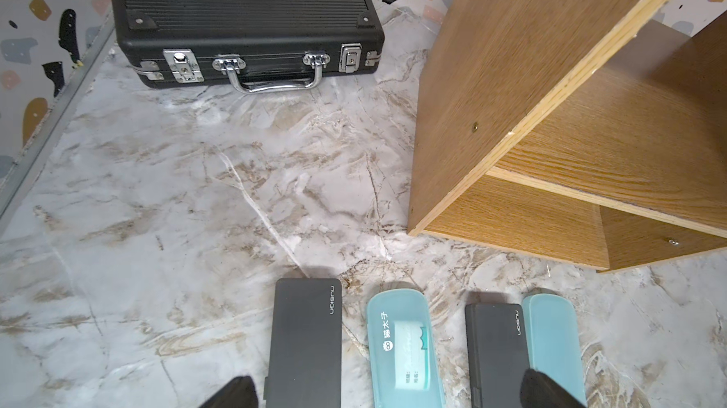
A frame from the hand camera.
Would pushing the briefcase toward the gripper mean moving it rightward in the camera's view? -> yes
Which direction, left or right, do you sweep the briefcase to get it closer to the gripper, as the camera sees it? -> right
